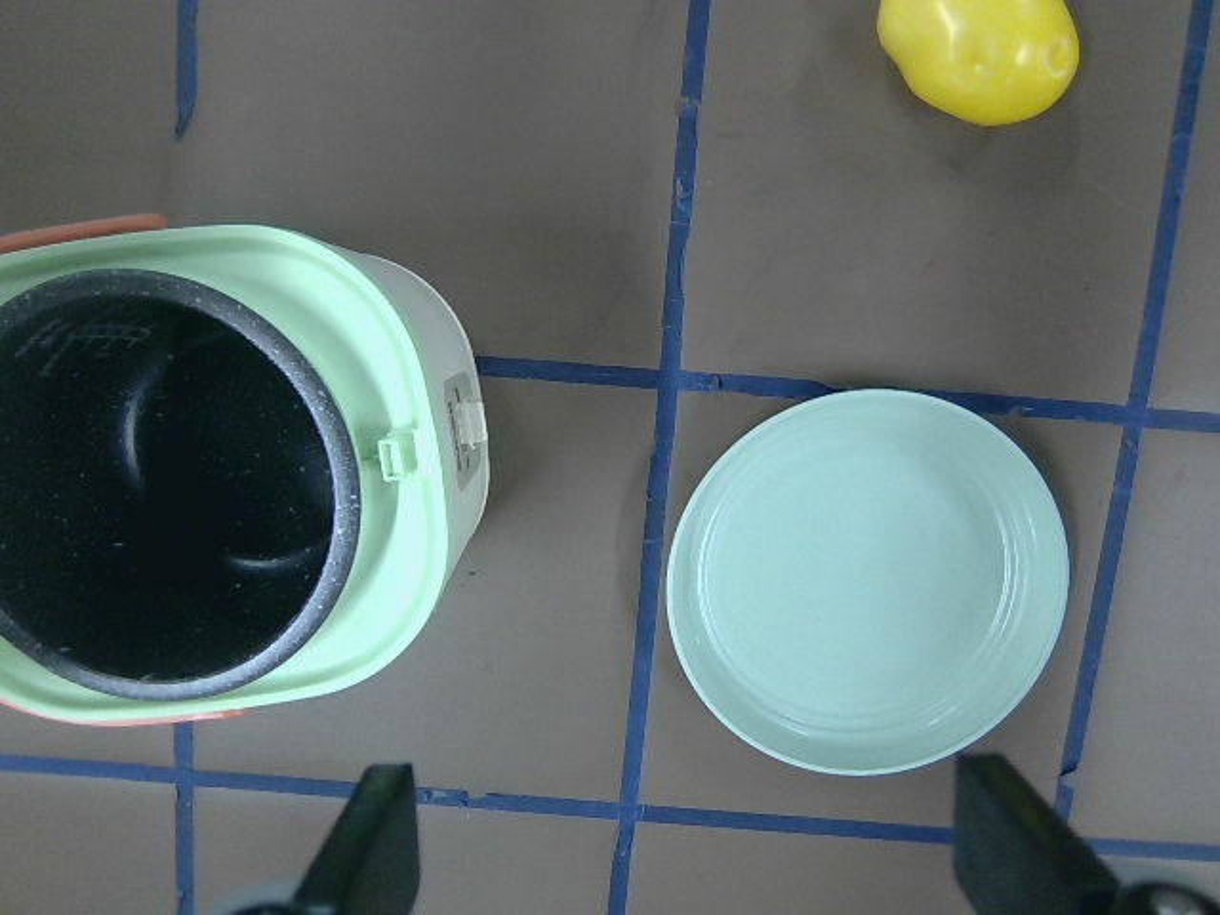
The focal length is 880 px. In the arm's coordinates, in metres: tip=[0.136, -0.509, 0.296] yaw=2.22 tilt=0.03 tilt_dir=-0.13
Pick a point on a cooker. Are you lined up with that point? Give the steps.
Cooker: pixel (410, 408)
Spot straight below the gripper: (650, 503)
Offset right in the image ≈ -0.082 m
Offset up in the image ≈ 0.061 m
Image right, in the arm's axes = (cos(yaw), sin(yaw)) = (cos(2.22), sin(2.22)) = (-0.605, 0.797)
Image up, in the arm's axes = (-sin(yaw), cos(yaw)) = (-0.797, -0.605)
Move = offset right × image right + offset up × image up = -0.082 × (-0.605, 0.797) + 0.061 × (-0.797, -0.605) = (0.001, -0.102) m
Goal = tip + move = (0.136, -0.509) + (0.001, -0.102) = (0.137, -0.611) m
Length of the move = √(0.001² + (-0.102)²) = 0.102 m
Lined up (within 0.02 m)? 0.102 ≥ 0.02, so no
